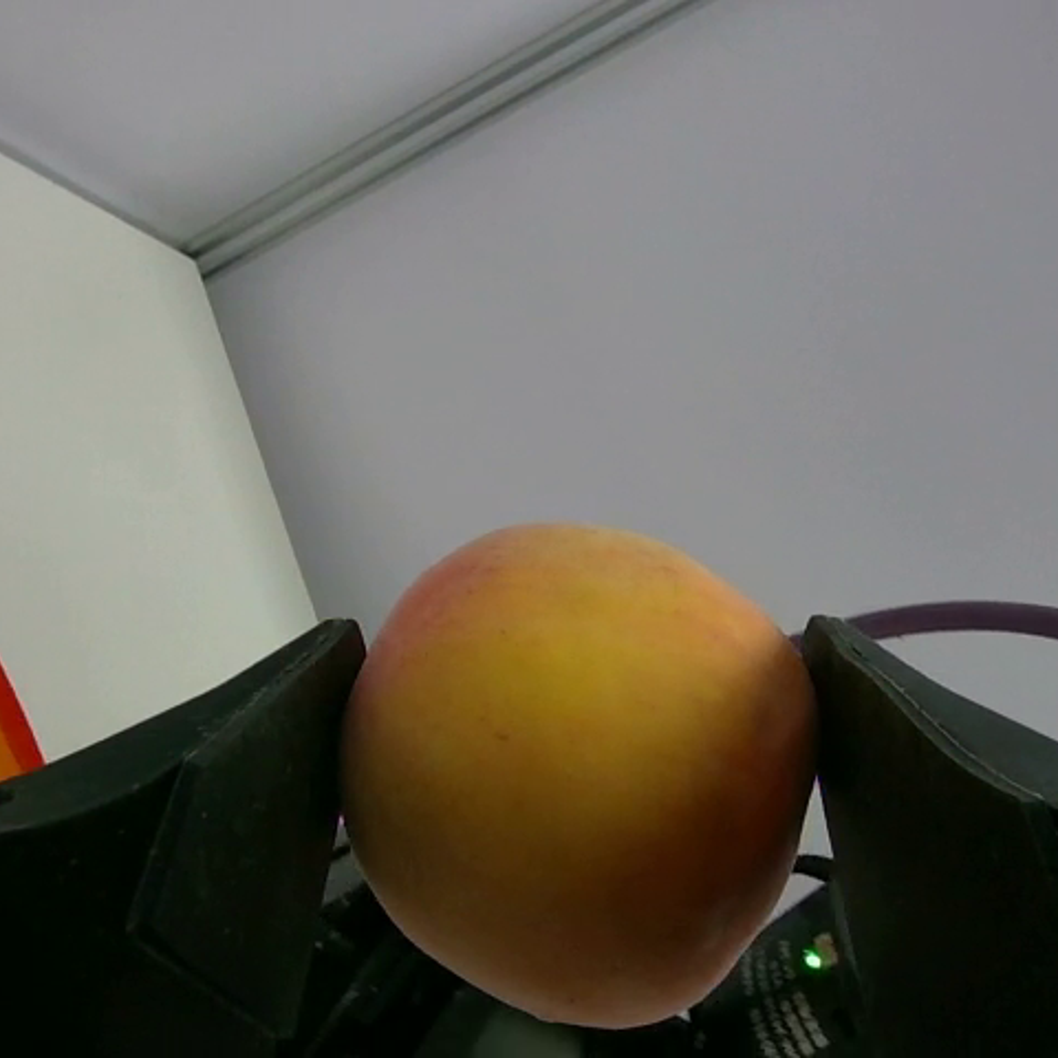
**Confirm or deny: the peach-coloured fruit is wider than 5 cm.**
yes

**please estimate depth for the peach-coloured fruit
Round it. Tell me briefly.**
Looks like 11 cm.

